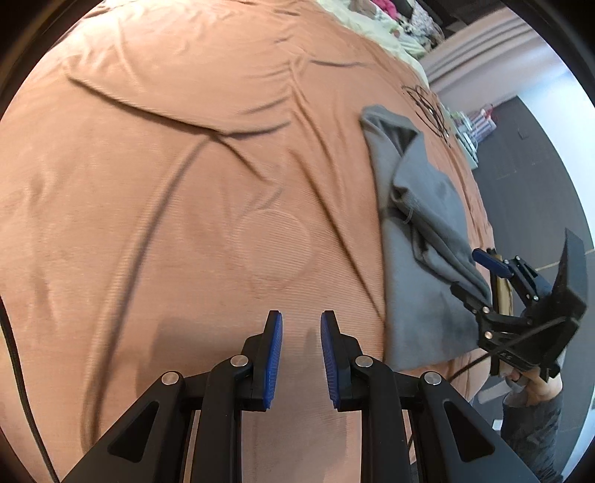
How far away from the viewer does point x=156, y=101 sit in meters?
Answer: 0.123 m or so.
What depth would a depth sensor at the camera report for point x=481, y=231 in meters?
Answer: Roughly 0.503 m from the viewpoint.
Judging by depth only, is point x=307, y=234 nearer to the viewer than point x=342, y=156? (Y/N)
Answer: Y
How far away from the viewer does point x=330, y=422 sit in meters?
Answer: That's 0.135 m.
Depth estimate for point x=469, y=355, please. (Unit: meters)
Answer: Somewhere near 0.297 m.
